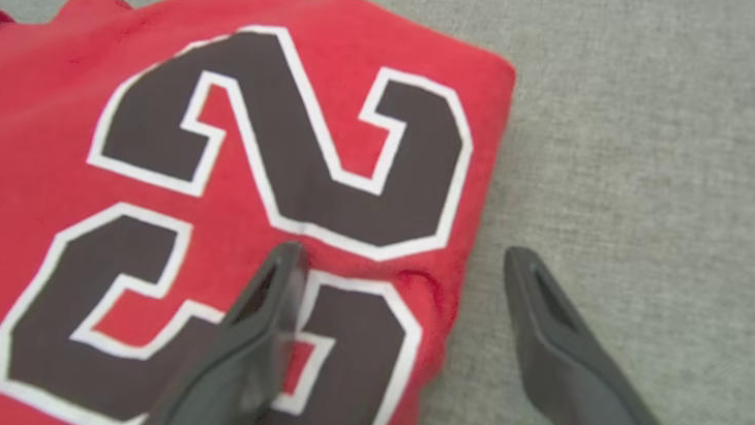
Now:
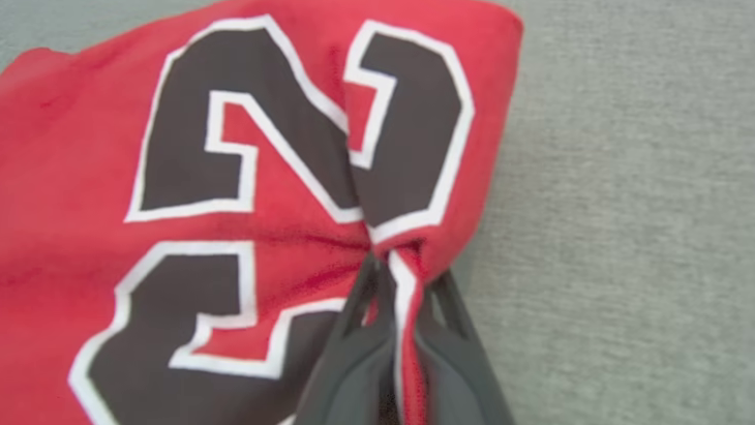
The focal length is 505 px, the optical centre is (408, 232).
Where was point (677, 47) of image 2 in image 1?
out of view
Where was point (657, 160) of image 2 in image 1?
out of view
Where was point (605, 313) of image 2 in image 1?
out of view
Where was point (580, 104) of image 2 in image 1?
out of view
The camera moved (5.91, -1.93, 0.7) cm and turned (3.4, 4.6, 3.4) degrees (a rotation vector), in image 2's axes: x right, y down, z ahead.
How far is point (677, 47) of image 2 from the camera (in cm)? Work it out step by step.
Same point in image 1: out of view, so can't triangulate
Depth by eye ≈ 16.1 cm
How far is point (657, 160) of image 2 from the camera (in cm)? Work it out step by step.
Same point in image 1: out of view, so can't triangulate
Depth by eye ≈ 13.3 cm
